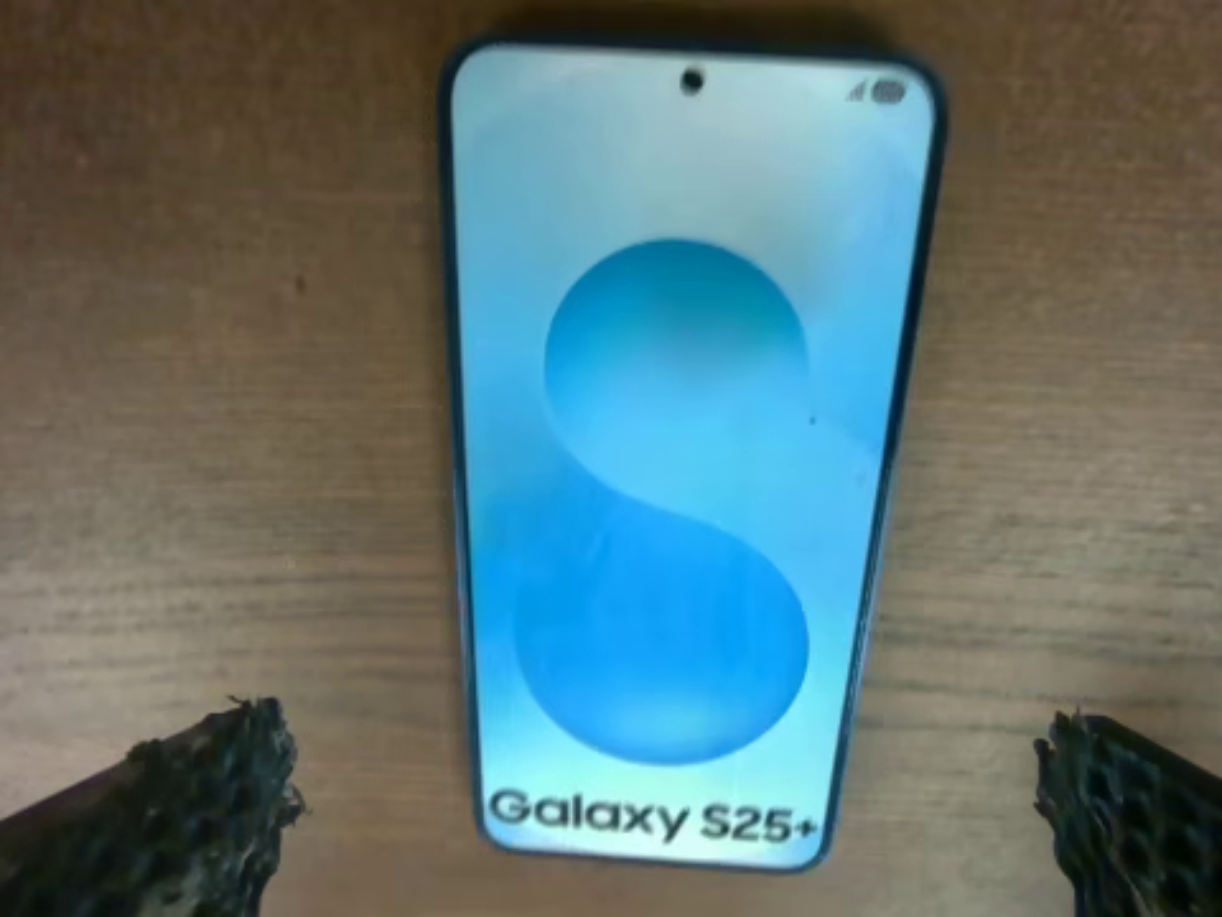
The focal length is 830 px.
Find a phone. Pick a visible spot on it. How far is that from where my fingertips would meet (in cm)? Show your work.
Where the fingertips would meet: at (673, 753), depth ≈ 9.5 cm
Phone: at (688, 187), depth ≈ 12.5 cm
Ahead = object depth - fingertip depth = 12.5 - 9.5 = 3.0 cm
Right of the fingertips ≈ 0.2 cm
Down from the fingertips ≈ -7.5 cm
Distance = √(ahead² + right² + down²) = √(3.0² + 0.2² + (-7.5)²) = 8.1 cm
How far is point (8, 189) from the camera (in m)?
0.137
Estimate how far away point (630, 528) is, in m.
0.147
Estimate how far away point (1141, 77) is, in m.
0.127
